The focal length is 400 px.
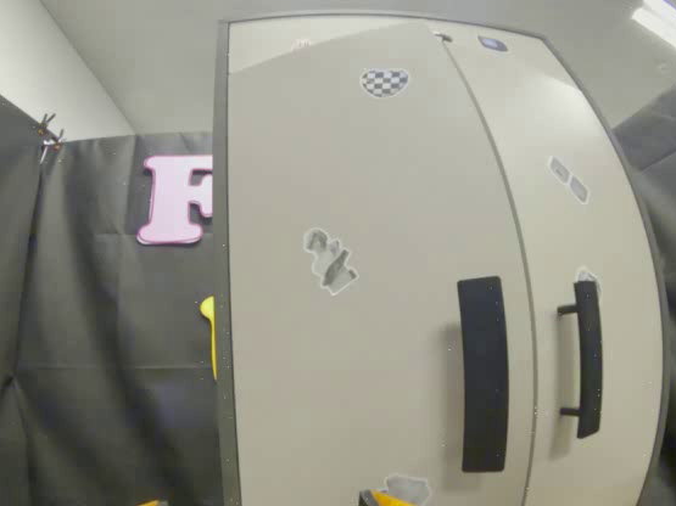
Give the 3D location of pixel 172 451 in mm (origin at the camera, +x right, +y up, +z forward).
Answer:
(-401, -565, 790)

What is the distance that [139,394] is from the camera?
2.697 ft

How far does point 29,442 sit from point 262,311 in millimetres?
934

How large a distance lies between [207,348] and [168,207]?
49.7 cm

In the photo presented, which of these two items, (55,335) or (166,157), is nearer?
(55,335)

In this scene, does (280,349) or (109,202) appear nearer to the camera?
(280,349)

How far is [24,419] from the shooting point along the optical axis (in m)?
0.696

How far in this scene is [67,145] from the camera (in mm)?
1035

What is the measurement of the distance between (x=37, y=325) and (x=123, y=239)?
37.5 cm

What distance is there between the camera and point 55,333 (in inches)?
31.99

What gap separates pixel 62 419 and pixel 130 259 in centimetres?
53.9

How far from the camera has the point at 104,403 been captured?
30.94 inches

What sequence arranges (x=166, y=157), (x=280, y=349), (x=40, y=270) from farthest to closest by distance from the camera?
(x=166, y=157)
(x=40, y=270)
(x=280, y=349)

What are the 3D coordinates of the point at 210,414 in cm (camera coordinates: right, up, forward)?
(-30.9, -45.5, 85.1)

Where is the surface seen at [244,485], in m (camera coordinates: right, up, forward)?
(-0.086, -0.270, 0.323)

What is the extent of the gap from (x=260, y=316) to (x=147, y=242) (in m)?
0.782

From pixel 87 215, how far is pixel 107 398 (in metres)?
0.605

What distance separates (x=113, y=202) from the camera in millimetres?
1007

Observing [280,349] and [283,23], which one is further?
[283,23]

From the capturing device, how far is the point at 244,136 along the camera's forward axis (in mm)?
449

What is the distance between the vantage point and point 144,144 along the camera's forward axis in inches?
43.86

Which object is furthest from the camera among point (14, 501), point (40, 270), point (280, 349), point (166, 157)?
point (166, 157)

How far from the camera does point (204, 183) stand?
1132mm
